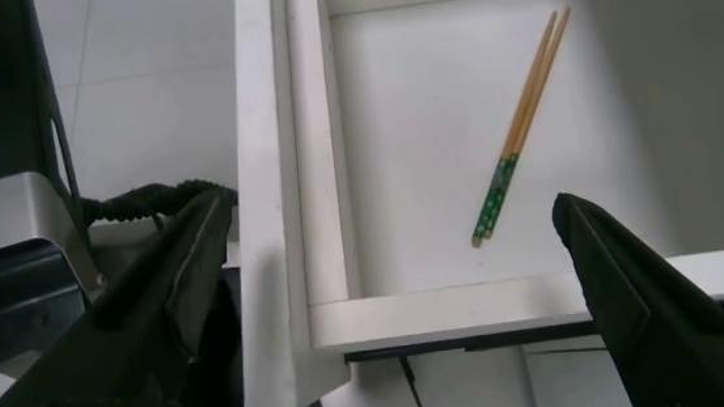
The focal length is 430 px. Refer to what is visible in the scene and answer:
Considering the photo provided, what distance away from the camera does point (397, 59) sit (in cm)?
37.5

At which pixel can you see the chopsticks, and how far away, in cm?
(517, 135), 33.1 cm

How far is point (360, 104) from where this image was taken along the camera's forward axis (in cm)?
36.7

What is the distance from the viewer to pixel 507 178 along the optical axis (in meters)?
0.320

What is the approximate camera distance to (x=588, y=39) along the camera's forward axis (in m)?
0.350

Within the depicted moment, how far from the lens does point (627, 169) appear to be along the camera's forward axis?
307mm

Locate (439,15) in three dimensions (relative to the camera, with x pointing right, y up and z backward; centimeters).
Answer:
(7.0, 17.0, -38.6)

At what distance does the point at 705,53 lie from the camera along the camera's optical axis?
13.12 inches

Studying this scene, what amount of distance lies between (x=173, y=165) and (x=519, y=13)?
2.138ft

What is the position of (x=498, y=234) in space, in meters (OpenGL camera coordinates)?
(0.098, -0.023, -0.306)

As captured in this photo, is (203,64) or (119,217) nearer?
(119,217)

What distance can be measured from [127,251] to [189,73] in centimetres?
47.0

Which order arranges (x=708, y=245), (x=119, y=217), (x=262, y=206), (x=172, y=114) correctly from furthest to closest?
(x=172, y=114) → (x=119, y=217) → (x=708, y=245) → (x=262, y=206)

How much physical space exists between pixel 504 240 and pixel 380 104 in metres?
0.152

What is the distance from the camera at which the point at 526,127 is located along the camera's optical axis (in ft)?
1.087

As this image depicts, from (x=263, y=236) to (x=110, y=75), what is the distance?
35.73 inches

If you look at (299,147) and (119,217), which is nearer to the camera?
(299,147)

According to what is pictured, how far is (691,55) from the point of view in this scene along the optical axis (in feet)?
1.096
